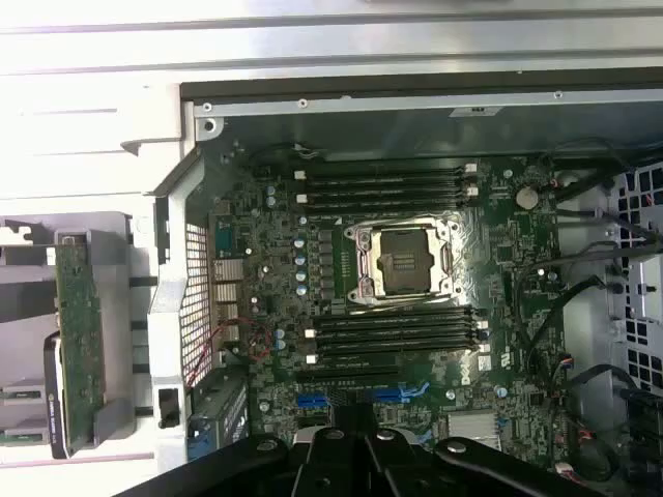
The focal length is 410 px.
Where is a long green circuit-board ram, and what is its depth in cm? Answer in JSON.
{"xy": [78, 331], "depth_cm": 31.2}
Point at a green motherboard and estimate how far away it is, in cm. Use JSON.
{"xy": [312, 269], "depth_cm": 36.0}
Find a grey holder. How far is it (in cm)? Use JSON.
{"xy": [112, 247], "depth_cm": 36.1}
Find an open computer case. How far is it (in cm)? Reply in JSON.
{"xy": [171, 312], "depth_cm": 20.8}
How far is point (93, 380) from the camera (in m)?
0.332
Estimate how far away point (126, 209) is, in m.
0.377
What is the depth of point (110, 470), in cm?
37.0
